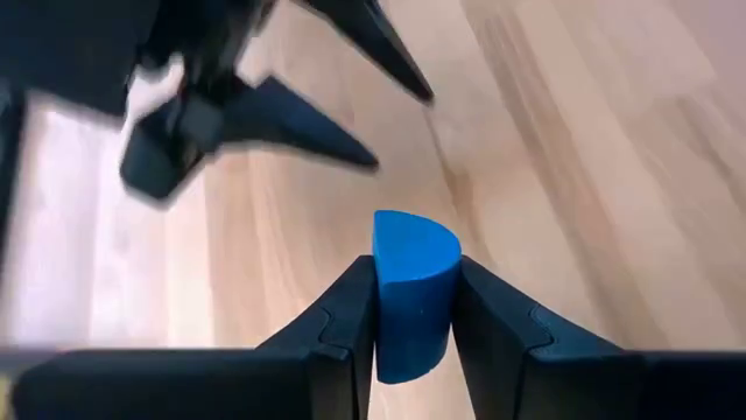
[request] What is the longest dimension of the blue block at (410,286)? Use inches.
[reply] 1.7 in
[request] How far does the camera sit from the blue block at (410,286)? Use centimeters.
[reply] 8.5 cm
